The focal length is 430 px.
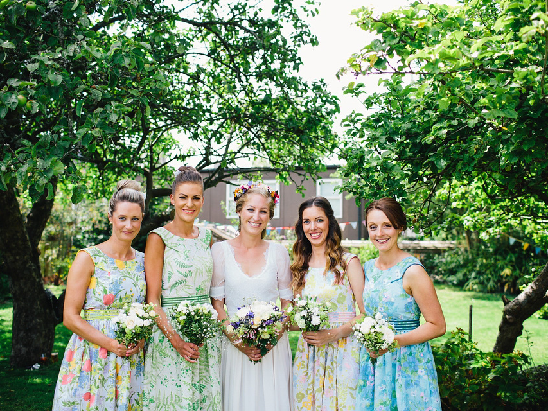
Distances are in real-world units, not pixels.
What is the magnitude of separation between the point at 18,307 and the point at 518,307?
7159 mm

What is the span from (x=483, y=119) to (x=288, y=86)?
3799mm

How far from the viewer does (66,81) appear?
3.37 meters

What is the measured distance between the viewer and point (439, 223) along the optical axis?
16.8ft

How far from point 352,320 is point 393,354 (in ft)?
1.69

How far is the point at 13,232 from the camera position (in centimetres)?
647

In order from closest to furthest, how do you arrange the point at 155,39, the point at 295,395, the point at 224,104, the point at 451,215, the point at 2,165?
the point at 2,165 → the point at 295,395 → the point at 155,39 → the point at 451,215 → the point at 224,104

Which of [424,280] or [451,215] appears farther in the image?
[451,215]

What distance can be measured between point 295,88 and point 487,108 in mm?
3879

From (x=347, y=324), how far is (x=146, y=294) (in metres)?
1.71

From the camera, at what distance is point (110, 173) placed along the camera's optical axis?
970 centimetres

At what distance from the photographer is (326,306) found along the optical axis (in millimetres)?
3378

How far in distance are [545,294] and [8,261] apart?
7.50 metres

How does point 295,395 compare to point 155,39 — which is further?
point 155,39

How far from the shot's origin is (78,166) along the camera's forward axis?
9.12 metres

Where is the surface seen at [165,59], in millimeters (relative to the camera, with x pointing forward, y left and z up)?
(5761, 1450, 1953)

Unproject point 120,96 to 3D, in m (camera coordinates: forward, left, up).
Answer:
(4.11, 1.46, 1.04)

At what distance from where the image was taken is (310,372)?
12.2ft

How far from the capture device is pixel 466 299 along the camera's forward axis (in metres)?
14.5

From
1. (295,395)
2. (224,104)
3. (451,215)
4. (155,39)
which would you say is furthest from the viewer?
(224,104)

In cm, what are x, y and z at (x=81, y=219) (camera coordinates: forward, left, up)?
(1791, 797, -60)

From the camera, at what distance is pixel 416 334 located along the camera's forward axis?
3.14m

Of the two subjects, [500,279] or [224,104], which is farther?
[500,279]
